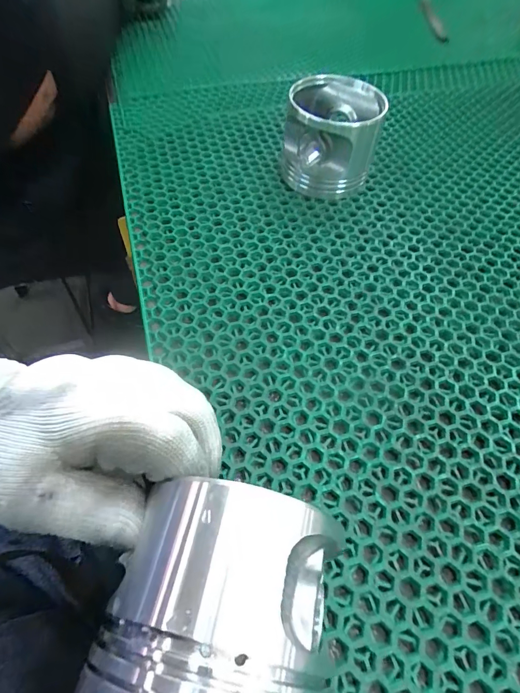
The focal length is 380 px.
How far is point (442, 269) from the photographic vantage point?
0.293 metres

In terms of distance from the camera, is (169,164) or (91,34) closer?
(169,164)

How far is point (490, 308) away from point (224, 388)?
196 mm

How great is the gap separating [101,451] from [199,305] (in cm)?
14.8

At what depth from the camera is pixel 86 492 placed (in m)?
0.146

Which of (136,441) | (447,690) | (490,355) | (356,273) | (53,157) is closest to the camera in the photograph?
(136,441)

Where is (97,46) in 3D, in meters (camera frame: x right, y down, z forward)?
(-0.218, -0.401, 0.510)

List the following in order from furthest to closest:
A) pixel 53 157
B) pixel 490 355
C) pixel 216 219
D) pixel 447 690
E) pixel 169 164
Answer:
1. pixel 53 157
2. pixel 169 164
3. pixel 216 219
4. pixel 490 355
5. pixel 447 690

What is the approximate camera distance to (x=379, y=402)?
0.231 metres

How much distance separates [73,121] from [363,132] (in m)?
0.336

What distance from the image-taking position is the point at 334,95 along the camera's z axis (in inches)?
13.14

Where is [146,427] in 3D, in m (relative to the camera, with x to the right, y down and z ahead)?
(-0.040, 0.028, 0.134)

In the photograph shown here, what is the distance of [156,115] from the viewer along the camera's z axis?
409 millimetres

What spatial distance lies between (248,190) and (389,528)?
0.286m

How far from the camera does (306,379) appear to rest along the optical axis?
0.788ft

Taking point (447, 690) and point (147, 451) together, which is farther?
point (447, 690)

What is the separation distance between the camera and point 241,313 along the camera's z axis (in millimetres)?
268

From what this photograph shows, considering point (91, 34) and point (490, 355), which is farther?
point (91, 34)

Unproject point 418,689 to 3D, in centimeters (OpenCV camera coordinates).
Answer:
(6.6, 14.3, 15.9)

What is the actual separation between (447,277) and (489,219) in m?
0.087

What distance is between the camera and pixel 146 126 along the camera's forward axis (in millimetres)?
395

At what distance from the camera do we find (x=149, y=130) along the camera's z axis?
39.0 cm

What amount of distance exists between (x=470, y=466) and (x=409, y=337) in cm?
8.7
